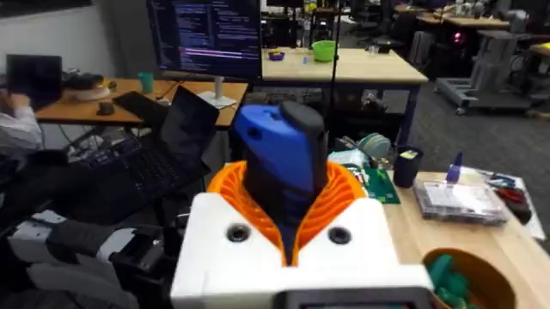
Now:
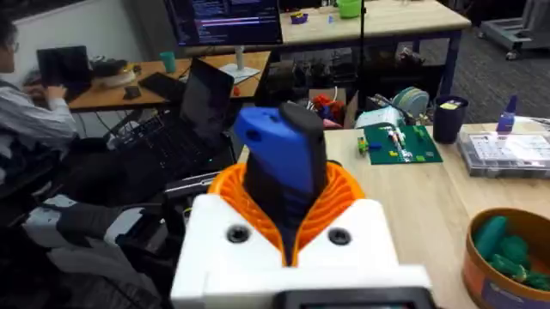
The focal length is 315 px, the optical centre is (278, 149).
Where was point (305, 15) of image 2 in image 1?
[282, 53]
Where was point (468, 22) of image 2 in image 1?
[426, 79]
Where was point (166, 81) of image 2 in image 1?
[143, 101]
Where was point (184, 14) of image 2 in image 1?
[168, 40]
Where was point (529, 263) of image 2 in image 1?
[468, 297]
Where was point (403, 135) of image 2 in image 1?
[367, 176]
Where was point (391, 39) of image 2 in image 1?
[358, 85]
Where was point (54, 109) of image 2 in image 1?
[20, 118]
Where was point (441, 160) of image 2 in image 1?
[399, 203]
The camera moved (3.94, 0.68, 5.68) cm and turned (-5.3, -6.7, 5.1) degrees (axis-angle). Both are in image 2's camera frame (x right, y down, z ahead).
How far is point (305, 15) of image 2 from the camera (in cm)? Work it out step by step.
Match in image 1: (282, 53)
Lens distortion: small
With the camera's turn undone = (282, 53) rotated by (5.3, 6.7, -5.1) degrees = (310, 18)
Parallax in x = 310 − 305 = 5 px, too small to triangulate
Depth ≈ 249.9 cm
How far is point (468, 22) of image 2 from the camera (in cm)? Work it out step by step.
Match in image 1: (426, 79)
Lens distortion: small
With the camera's turn undone = (426, 79) rotated by (5.3, 6.7, -5.1) degrees = (470, 26)
Parallax in y = 26 − 22 = 4 px, too small to triangulate
Depth ≈ 198.9 cm
